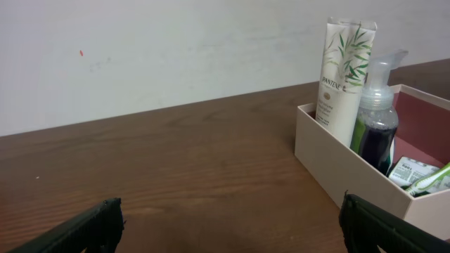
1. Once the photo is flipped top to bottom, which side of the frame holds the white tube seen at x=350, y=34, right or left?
Right
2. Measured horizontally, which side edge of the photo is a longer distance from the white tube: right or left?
Left
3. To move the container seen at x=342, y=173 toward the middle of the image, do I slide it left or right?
Left
